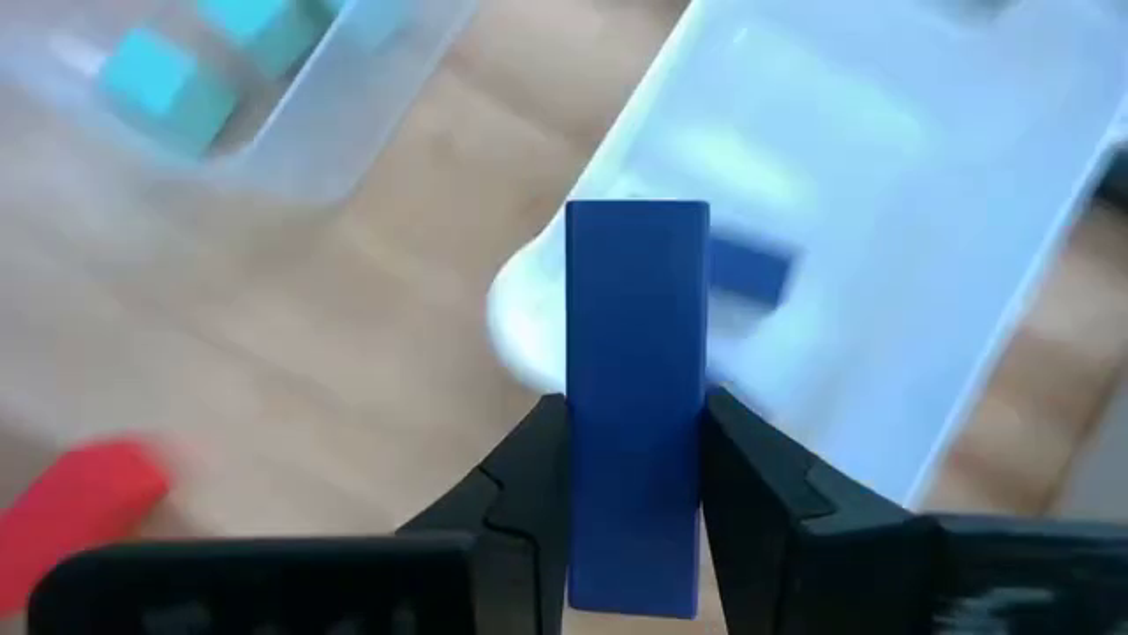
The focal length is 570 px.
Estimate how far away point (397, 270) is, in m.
0.246
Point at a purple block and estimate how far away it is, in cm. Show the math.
Pixel: (635, 397)
Edge pixels: (568, 410), (700, 410)
Size in pixels = 700 - 568 = 132 px
Actual size: about 2.2 cm
Distance = focal length * actual size / size in pixels = 570 * 2.2 / 132 = 9.5 cm
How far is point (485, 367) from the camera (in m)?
0.244
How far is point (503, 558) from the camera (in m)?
0.048
